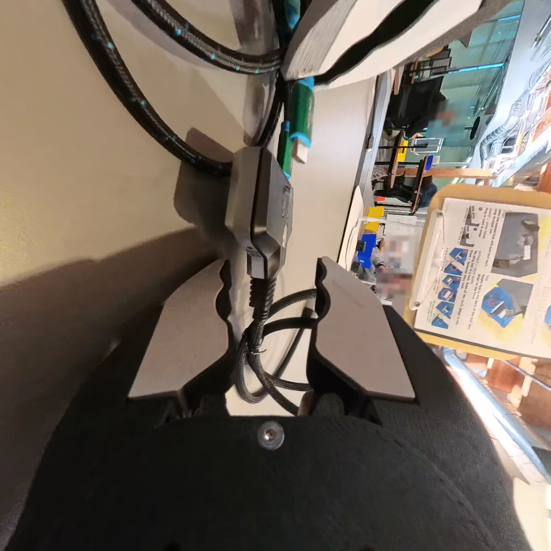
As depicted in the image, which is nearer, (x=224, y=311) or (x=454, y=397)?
(x=454, y=397)

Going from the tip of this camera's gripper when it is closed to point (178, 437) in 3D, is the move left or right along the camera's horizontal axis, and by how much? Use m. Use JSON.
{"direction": "left", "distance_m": 0.020}

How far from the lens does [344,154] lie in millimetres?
336

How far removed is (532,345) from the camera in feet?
1.520

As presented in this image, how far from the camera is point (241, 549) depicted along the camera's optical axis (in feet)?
0.120

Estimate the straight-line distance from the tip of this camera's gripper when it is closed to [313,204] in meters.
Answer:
0.151

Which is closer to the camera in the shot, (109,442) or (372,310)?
(109,442)

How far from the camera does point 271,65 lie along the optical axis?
0.388ft

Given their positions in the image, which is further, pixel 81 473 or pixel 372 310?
pixel 372 310

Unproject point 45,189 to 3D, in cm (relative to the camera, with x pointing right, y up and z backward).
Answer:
(-6.7, 2.5, -6.7)

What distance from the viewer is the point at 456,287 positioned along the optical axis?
481mm

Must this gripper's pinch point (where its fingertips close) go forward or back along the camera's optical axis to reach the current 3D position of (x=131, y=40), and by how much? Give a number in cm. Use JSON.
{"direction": "back", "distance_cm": 6.6}

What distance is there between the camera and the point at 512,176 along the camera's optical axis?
4395 millimetres

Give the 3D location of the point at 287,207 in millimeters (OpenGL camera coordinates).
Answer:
(7, 39, -132)

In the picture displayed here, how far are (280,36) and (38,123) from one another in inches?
5.32

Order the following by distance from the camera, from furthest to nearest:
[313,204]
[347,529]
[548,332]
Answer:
[548,332], [313,204], [347,529]

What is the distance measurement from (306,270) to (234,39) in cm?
22.1

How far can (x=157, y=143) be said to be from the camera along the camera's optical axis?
0.094 meters

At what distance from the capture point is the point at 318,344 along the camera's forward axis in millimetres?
75

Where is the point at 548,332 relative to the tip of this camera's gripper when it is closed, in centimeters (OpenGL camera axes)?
(55.0, -12.4, -32.0)

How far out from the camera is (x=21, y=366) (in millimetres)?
71

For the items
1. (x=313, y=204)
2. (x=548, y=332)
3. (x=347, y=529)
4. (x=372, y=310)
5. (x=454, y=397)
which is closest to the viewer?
(x=347, y=529)

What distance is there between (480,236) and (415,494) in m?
0.591

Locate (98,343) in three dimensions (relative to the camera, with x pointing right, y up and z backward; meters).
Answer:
(-0.068, -0.026, -0.089)

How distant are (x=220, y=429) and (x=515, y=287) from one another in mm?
637

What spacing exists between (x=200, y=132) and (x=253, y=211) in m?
0.052
